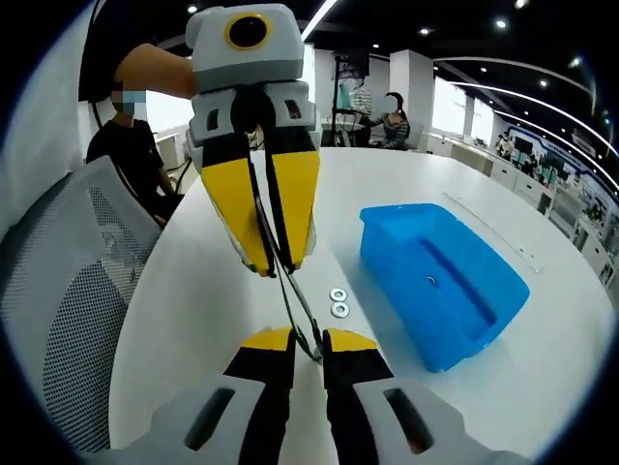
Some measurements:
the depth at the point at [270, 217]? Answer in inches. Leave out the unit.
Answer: 11.3
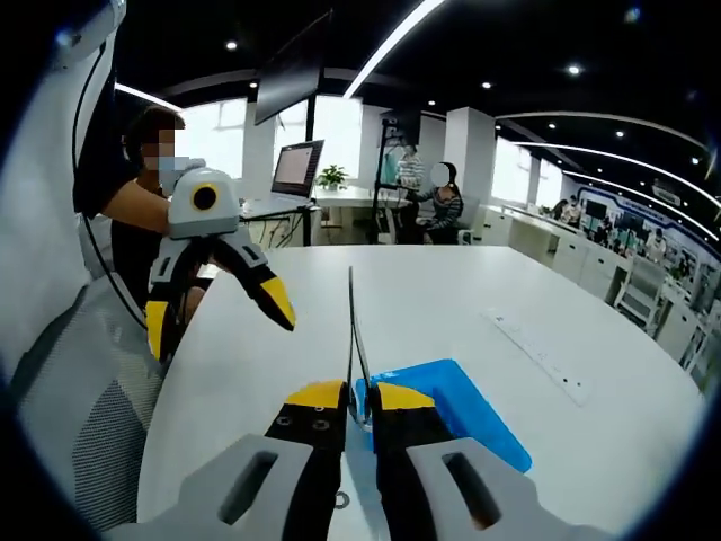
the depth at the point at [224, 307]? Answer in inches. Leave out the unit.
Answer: 15.8
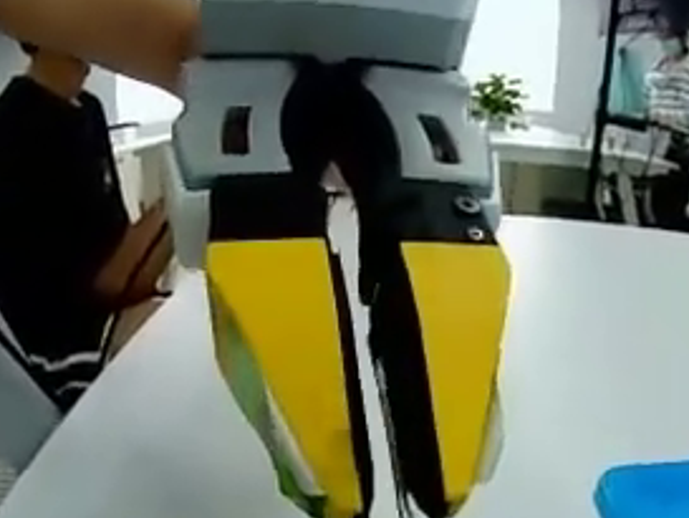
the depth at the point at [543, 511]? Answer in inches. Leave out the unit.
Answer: 7.4
